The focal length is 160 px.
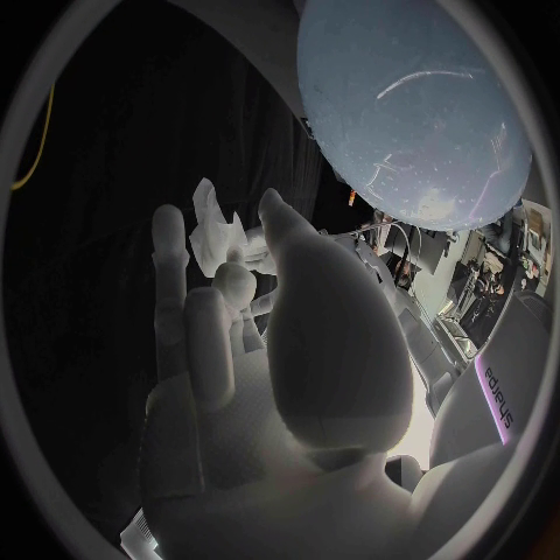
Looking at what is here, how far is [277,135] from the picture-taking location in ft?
2.852

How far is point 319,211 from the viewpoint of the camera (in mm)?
2536

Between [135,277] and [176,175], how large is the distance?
306 mm

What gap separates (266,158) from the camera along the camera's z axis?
2.818ft

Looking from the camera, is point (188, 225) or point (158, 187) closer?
point (158, 187)

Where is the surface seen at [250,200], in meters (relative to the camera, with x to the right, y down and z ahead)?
(-0.149, -0.373, 0.864)

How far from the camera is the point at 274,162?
962mm

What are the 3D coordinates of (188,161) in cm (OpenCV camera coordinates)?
(-30.9, -33.4, 44.2)

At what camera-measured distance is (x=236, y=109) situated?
20.31 inches

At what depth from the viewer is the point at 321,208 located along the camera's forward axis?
98.53 inches

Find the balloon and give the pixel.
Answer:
(415,111)

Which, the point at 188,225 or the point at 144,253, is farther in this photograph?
the point at 188,225

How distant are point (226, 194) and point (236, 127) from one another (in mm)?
257

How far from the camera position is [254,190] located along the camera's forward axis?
873 mm

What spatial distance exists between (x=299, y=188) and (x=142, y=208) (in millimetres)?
1506

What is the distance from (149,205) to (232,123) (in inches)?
17.49

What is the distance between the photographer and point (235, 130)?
0.564m
